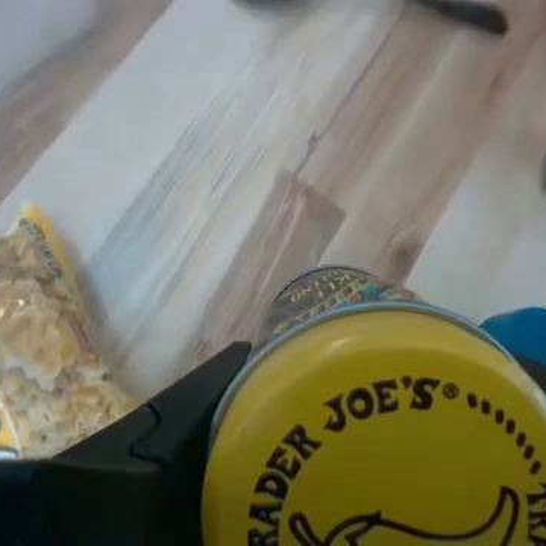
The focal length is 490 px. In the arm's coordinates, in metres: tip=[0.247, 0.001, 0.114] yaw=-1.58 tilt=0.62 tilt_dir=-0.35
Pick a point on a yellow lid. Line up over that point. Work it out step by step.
Yellow lid: pixel (389, 425)
Spot straight below the gripper: (281, 381)
Offset right in the picture ~ -0.013 m, after correcting for the viewing angle (in raw pixels, the point is right of the landing spot)
Offset up in the picture ~ -0.011 m
Picture right, in the arm's axes = (cos(yaw), sin(yaw)) = (cos(-1.58), sin(-1.58)) = (-0.009, -1.000)
Picture up, in the arm's axes = (-sin(yaw), cos(yaw)) = (1.000, -0.009)
Move = offset right * picture right + offset up * picture up = -0.013 * (-0.009, -1.000) + (-0.011) * (1.000, -0.009) = (-0.011, 0.013) m
New position = tip + move = (0.247, 0.001) + (-0.011, 0.013) = (0.236, 0.014) m
Distance to move = sqrt((-0.011)**2 + 0.013**2) = 0.017 m
Lined up before moving (within 0.02 m)? 0.017 < 0.02, so yes
